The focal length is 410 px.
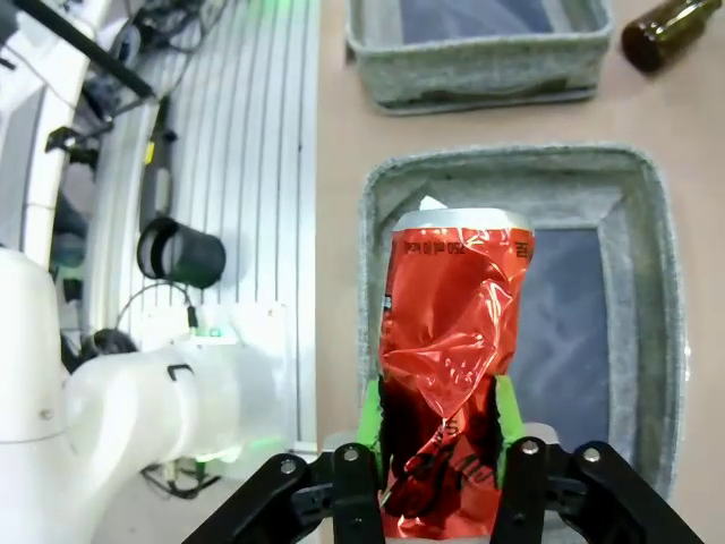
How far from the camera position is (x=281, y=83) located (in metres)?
0.558

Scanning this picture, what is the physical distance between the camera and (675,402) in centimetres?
20.7

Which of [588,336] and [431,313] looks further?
[588,336]

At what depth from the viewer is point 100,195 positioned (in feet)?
2.048

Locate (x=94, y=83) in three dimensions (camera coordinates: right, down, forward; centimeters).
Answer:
(-54.8, -42.1, 66.8)

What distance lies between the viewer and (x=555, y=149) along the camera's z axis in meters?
0.245

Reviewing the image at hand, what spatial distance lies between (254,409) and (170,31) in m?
0.717

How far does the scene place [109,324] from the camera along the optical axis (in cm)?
57.9

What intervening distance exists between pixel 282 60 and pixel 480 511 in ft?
2.075

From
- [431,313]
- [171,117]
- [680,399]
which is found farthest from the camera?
[171,117]

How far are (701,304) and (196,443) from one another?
0.491 meters

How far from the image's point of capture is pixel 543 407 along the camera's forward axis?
29.5 cm

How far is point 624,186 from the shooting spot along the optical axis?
0.277m

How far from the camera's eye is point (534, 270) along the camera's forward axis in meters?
0.311

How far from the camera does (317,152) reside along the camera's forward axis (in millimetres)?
380

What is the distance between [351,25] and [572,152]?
0.196m

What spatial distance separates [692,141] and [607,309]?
0.198 meters

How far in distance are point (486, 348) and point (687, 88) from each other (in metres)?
0.402

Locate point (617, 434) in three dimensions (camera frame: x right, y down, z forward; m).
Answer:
(0.212, 0.121, 0.273)

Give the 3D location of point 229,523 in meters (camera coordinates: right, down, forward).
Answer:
(-0.030, 0.057, 0.084)

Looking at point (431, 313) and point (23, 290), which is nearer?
point (431, 313)

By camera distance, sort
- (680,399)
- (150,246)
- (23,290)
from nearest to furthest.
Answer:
(23,290) → (680,399) → (150,246)

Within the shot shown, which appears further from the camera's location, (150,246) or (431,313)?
(150,246)
